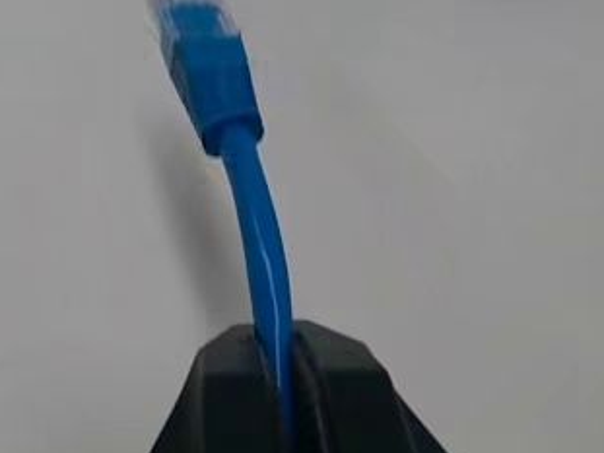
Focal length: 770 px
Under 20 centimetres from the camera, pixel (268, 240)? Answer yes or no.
yes
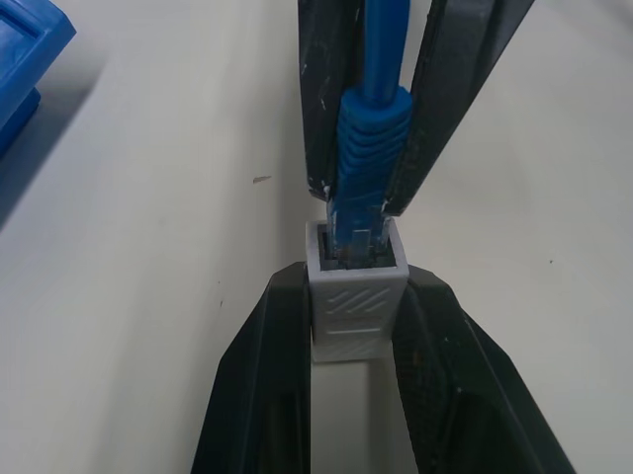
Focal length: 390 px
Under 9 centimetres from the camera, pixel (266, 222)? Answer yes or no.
no
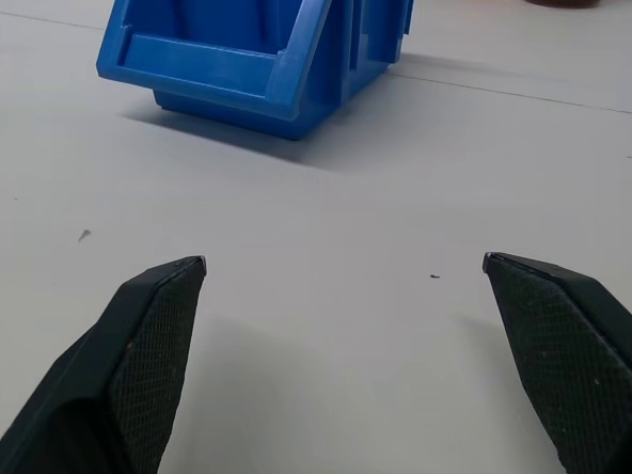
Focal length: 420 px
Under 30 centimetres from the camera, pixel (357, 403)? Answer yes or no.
yes
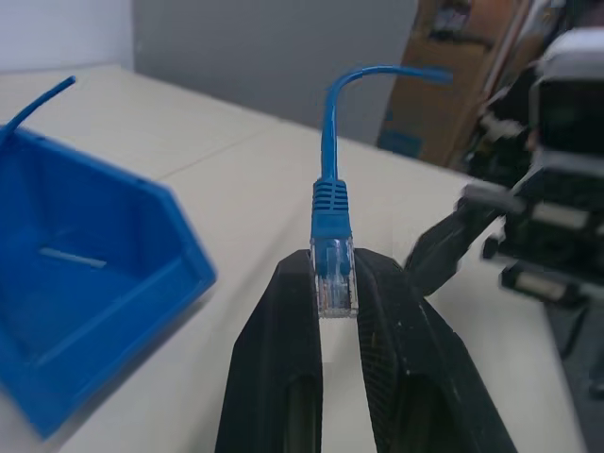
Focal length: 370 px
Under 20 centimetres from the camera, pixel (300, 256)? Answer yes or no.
yes
